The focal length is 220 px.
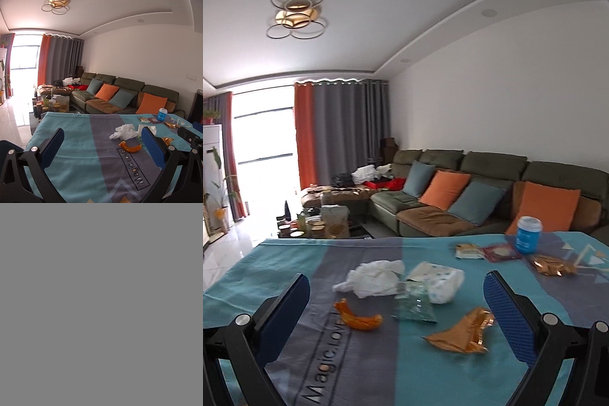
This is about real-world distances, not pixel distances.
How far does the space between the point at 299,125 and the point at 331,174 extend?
1.12 m

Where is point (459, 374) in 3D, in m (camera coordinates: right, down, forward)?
(0.062, 0.185, 0.174)

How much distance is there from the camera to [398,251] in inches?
18.26

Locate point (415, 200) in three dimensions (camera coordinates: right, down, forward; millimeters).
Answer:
(96, -21, 2180)

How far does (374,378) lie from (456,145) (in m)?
2.55

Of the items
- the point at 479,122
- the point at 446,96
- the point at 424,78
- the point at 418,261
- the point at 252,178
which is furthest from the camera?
the point at 252,178

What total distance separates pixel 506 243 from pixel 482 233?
926 mm

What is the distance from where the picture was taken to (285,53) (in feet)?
6.69

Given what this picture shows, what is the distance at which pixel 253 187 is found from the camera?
3.29m

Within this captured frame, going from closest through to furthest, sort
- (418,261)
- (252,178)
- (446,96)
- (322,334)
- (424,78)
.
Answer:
(322,334) → (418,261) → (446,96) → (424,78) → (252,178)

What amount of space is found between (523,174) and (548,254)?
1.30m

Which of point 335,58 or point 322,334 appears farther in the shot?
point 335,58

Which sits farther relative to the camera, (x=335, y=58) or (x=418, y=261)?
(x=335, y=58)

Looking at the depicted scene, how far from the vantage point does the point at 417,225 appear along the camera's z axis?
1658 millimetres

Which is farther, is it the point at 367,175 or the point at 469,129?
the point at 367,175

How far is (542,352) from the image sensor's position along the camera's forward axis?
1.76 inches

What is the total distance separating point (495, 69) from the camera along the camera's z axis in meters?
1.75

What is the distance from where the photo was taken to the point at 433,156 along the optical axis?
252.5 centimetres

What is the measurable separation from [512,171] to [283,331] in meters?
1.82

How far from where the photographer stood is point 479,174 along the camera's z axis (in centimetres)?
189.6

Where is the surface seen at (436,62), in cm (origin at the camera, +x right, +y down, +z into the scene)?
(45.1, -199.0, 253.1)

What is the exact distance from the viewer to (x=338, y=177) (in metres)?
3.15

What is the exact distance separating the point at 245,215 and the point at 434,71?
3.93m
